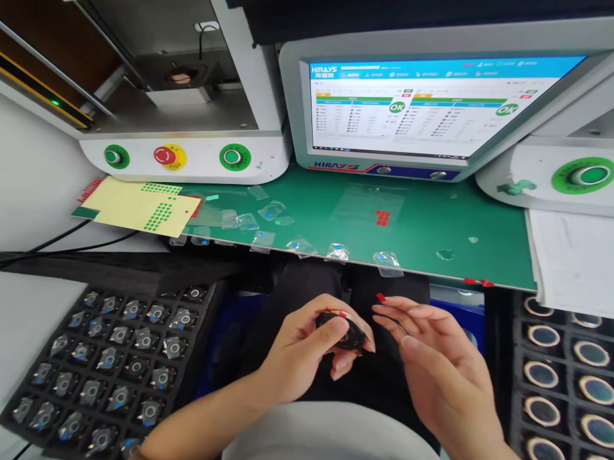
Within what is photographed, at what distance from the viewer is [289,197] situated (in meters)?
0.376

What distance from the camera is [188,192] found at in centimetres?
39.8

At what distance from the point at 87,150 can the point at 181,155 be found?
0.210 m

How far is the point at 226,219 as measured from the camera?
36.6cm

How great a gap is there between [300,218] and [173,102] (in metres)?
0.375

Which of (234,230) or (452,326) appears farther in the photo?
(234,230)

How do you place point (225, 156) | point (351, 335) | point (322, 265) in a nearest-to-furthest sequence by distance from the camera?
point (351, 335)
point (225, 156)
point (322, 265)

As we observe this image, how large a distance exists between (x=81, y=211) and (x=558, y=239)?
84.8cm

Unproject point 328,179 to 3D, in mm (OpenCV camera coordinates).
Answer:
(39, -129, 396)

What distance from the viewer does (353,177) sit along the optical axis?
394 mm

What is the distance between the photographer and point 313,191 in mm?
382

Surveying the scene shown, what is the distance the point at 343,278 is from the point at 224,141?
432 millimetres

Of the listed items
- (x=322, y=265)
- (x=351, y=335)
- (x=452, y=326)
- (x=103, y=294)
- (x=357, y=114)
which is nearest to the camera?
(x=351, y=335)

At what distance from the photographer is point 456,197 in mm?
362

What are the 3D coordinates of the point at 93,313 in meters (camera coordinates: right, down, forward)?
(-0.517, 0.271, 0.449)

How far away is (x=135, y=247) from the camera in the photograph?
624 mm

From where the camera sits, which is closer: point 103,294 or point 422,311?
point 422,311

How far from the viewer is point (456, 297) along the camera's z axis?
0.908m

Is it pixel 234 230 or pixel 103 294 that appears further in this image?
pixel 103 294

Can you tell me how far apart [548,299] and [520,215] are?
0.157 m

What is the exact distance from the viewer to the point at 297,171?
41.3cm

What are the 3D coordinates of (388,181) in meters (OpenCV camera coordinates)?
(0.145, -0.116, 0.386)

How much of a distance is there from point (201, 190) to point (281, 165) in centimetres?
17.8
